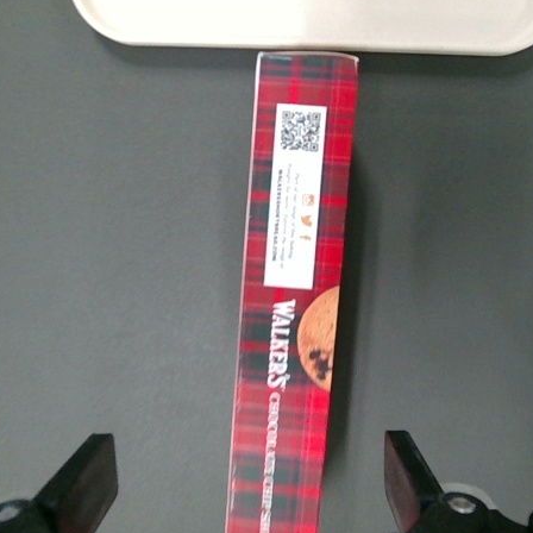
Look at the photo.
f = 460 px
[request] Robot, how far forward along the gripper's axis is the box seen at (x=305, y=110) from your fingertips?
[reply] 0.036 meters
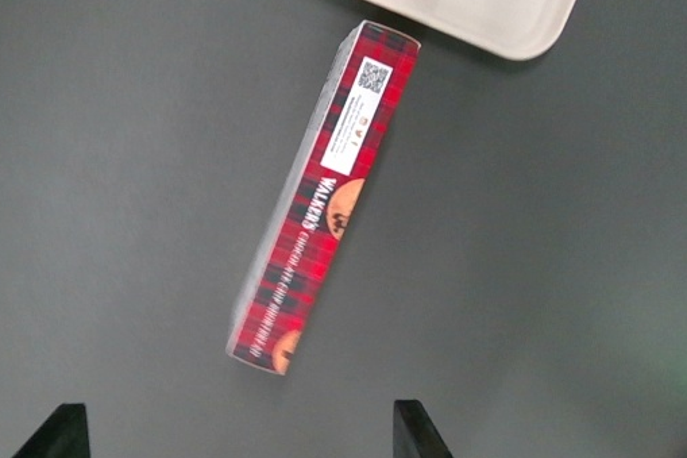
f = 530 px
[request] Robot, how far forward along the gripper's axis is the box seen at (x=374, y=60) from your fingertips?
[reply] 0.183 meters
